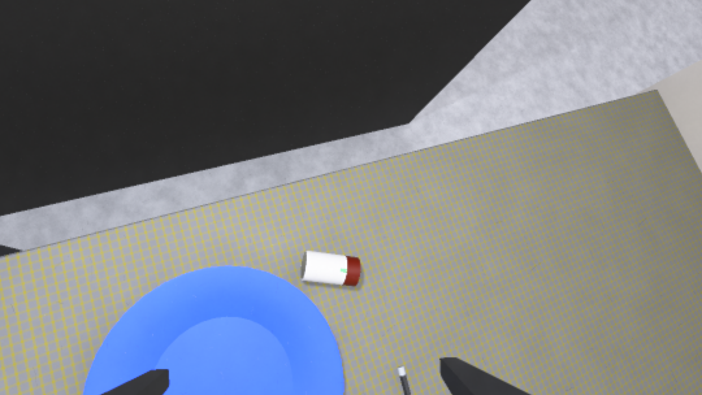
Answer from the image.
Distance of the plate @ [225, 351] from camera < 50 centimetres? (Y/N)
Y
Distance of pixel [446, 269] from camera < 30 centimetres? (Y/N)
N
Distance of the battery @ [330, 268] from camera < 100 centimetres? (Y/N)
Y
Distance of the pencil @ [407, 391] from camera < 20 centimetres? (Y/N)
N
